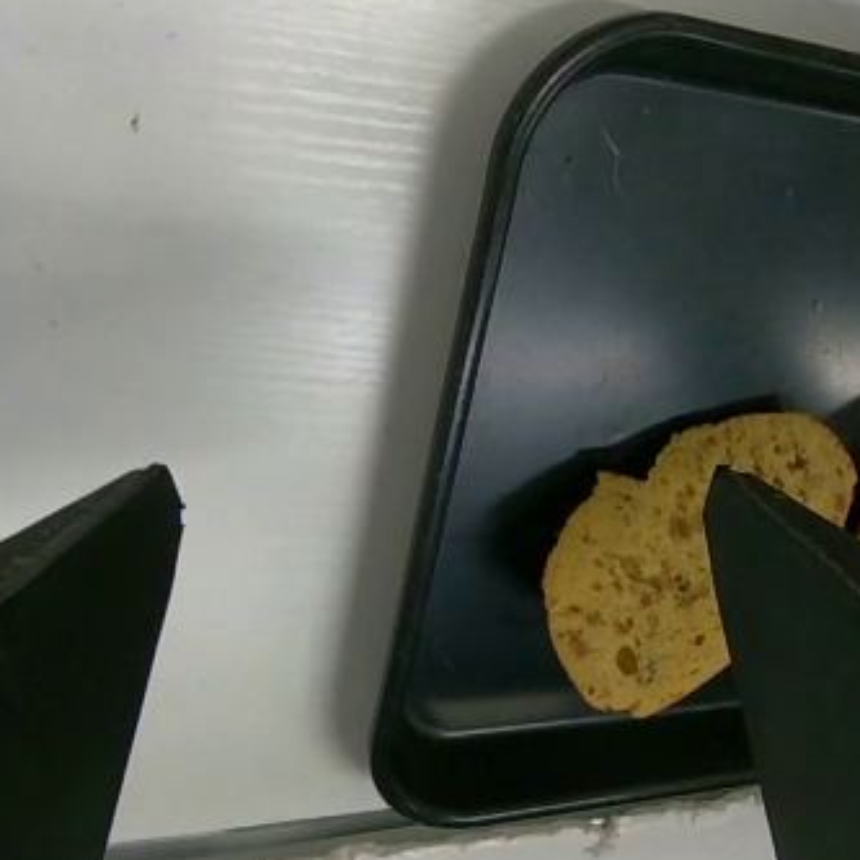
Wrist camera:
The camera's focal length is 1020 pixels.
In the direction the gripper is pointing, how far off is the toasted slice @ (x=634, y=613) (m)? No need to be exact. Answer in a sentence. Moving straight along its axis, the tool tip reaches the level of the toasted slice @ (x=634, y=613) after 0.04 meters.
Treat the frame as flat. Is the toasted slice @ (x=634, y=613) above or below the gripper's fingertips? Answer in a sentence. The toasted slice @ (x=634, y=613) appears below the gripper's fingertips in the frame.
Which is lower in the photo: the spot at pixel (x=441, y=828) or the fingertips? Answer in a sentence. The spot at pixel (x=441, y=828) is lower in the photo.
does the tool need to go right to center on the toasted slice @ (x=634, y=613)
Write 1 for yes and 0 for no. 1
